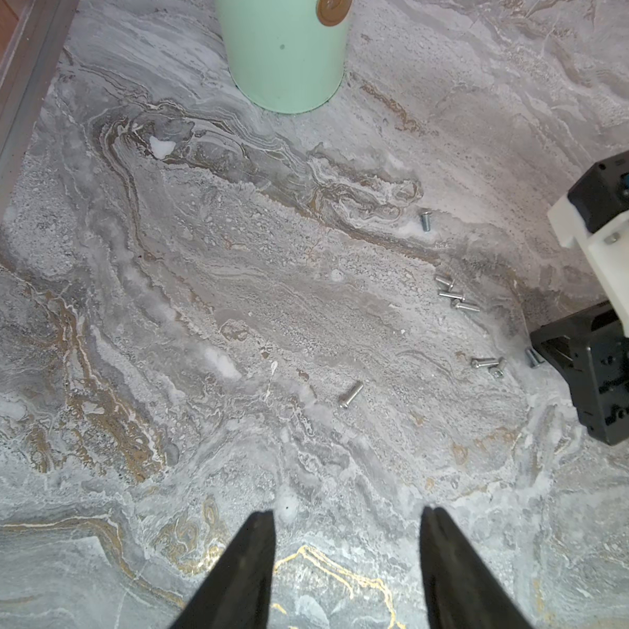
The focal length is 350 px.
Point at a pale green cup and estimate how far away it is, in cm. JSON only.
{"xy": [284, 38], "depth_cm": 24.7}
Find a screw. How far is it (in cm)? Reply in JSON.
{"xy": [347, 398], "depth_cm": 27.3}
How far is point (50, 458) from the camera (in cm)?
25.2
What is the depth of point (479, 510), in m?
0.276
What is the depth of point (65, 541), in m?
0.244
